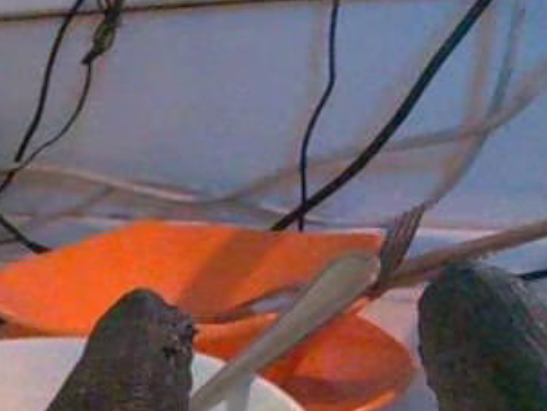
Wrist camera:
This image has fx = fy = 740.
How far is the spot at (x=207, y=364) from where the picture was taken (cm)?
20.0cm from the camera.
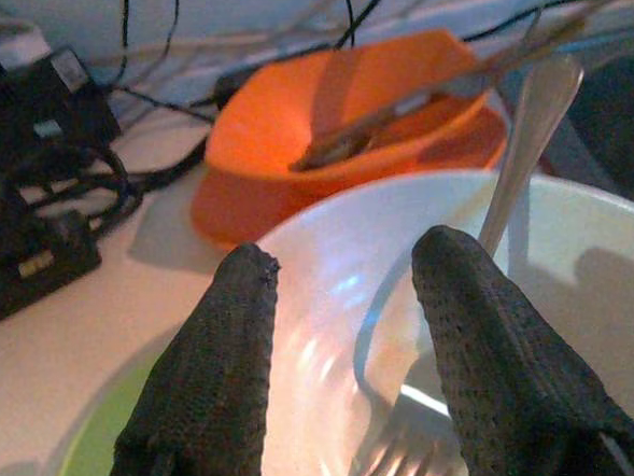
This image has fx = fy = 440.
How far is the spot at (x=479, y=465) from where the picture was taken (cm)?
6.7cm from the camera.
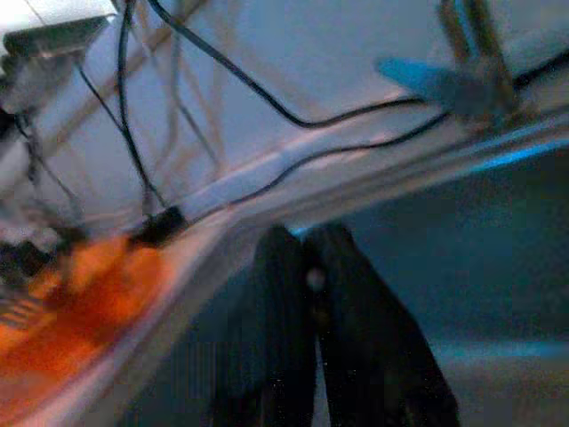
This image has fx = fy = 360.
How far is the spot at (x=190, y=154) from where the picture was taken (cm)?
44.1cm from the camera.
